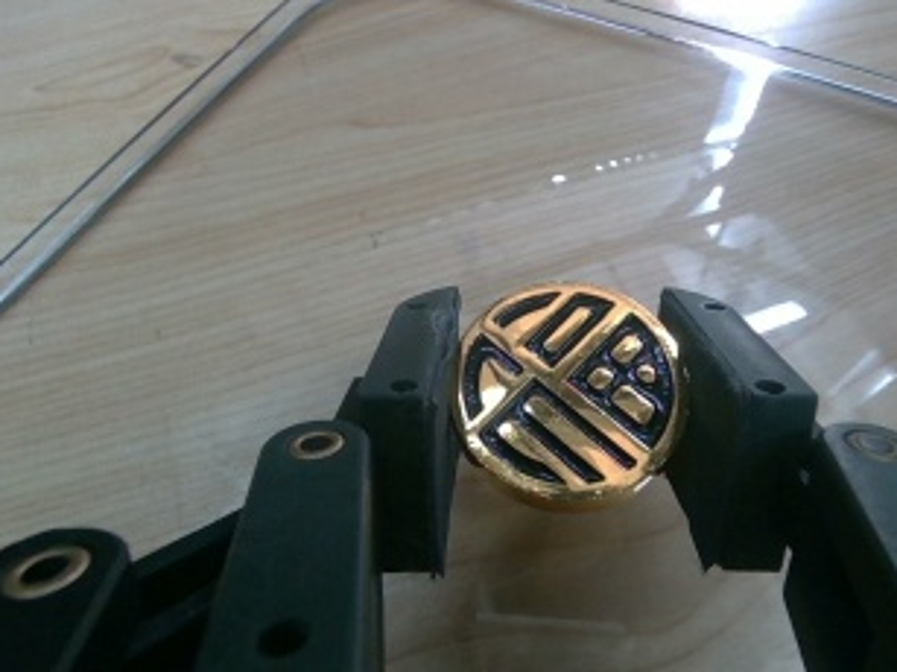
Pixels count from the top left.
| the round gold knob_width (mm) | 27 |
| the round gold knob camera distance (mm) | 75 |
